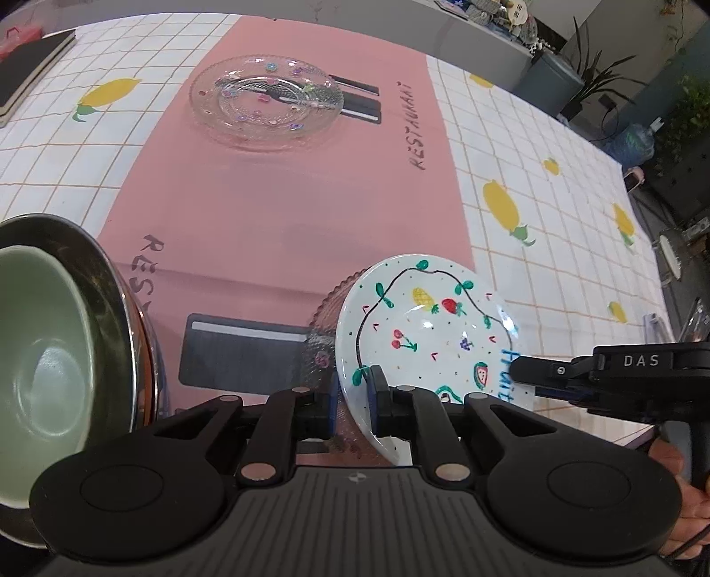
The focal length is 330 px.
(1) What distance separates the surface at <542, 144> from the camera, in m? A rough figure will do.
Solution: 0.43
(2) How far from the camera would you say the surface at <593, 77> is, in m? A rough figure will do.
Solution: 1.16
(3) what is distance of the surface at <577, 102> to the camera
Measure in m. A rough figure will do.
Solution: 1.30
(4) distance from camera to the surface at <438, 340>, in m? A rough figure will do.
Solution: 0.20
